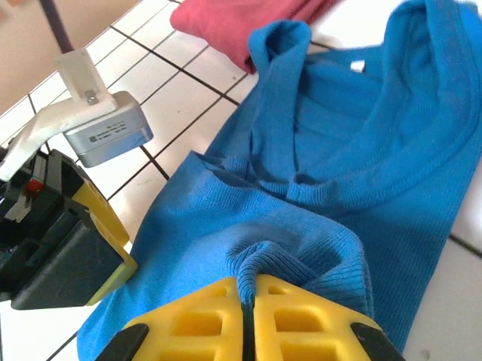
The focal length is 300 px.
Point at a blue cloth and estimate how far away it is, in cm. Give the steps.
Pixel: (334, 153)
Edge pixels: (211, 146), (432, 272)
Span in pixels = sqrt((432 - 211)^2 + (272 - 146)^2) = 254 px
Physical span: about 18.8 cm
Depth = focal length * physical span / span in pixels = 300 * 18.8 / 254 = 22.2 cm
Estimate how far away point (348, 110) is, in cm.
22.8
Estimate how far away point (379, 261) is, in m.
0.163
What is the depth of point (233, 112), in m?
0.293
